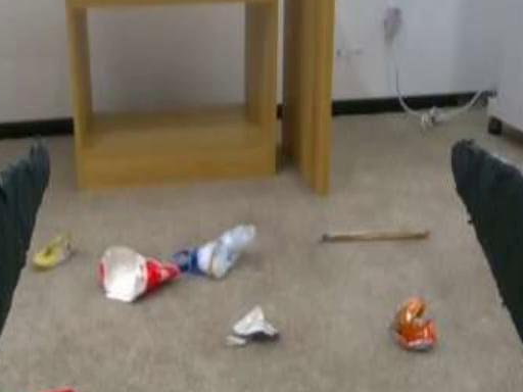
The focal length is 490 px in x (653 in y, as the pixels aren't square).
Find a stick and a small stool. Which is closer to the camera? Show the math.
Stick: pixel (367, 236), depth ~ 115.0 cm
Small stool: pixel (224, 141), depth ~ 149.3 cm
Depths: 115.0 < 149.3
Closer: stick
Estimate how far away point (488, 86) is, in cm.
208.2
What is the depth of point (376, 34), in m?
1.965
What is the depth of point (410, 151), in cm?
163.7
